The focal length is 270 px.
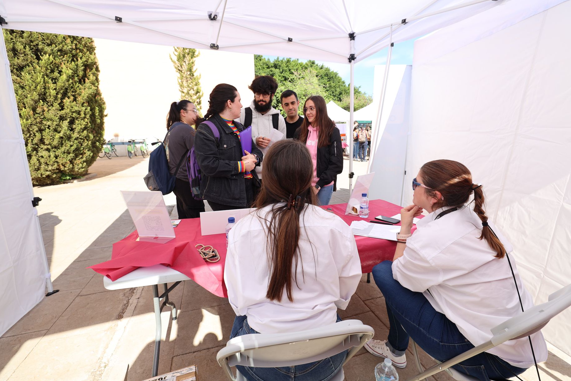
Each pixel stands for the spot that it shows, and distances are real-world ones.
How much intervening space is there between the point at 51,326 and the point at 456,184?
291 centimetres

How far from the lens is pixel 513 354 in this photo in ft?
3.36

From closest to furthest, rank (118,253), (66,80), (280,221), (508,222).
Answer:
(280,221) → (118,253) → (508,222) → (66,80)

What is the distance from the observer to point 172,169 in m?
2.82

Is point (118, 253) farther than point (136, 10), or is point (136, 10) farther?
point (136, 10)

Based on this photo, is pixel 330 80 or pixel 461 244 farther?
pixel 330 80

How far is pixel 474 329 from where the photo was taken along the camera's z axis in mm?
1060

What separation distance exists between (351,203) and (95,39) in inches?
783

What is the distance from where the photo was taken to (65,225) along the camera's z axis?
4.22 meters

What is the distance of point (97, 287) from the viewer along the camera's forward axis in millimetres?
2579

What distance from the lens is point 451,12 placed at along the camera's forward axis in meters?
2.41

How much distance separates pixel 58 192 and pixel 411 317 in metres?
7.83

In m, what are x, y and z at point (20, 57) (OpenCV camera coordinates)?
(-5.68, -2.85, 5.78)

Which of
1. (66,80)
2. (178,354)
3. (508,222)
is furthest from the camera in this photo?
(66,80)

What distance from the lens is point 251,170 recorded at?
7.21ft

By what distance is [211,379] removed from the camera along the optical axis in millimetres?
1598

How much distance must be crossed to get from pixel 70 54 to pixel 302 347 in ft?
28.1

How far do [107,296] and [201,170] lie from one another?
4.95ft

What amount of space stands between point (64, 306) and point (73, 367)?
81 cm

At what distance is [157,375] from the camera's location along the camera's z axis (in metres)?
1.56

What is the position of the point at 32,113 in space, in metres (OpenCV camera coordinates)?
(-5.79, -1.77, 6.16)

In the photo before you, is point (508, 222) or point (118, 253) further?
point (508, 222)

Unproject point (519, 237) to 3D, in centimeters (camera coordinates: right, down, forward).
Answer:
(185, 37, 207)
